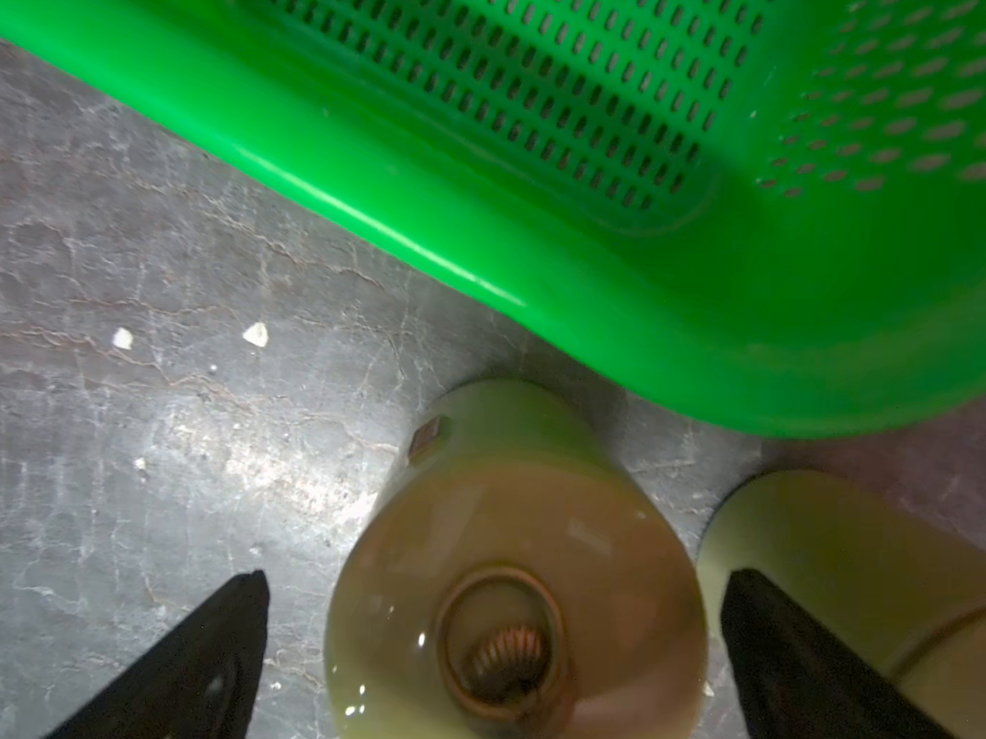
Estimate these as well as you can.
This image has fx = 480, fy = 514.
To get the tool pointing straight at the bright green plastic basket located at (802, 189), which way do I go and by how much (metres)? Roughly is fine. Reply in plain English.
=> You point straight at the bright green plastic basket located at (802, 189) after moving 0.09 metres right and 0.06 metres up.
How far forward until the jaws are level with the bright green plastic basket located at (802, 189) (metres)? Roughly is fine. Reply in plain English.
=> Depth-wise, along the approach, the bright green plastic basket located at (802, 189) lies in front of the fingers by 0.08 metres.
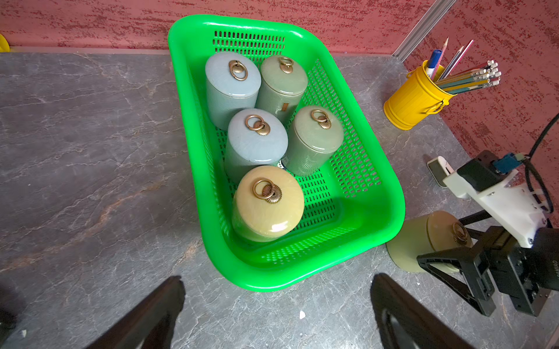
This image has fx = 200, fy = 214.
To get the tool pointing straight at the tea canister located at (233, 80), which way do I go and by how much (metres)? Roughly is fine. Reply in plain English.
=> You point straight at the tea canister located at (233, 80) after moving 0.06 metres left and 0.07 metres up.
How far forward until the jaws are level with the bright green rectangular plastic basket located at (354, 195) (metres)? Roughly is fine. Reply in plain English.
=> Depth-wise, along the approach, the bright green rectangular plastic basket located at (354, 195) lies in front of the fingers by 0.22 metres.
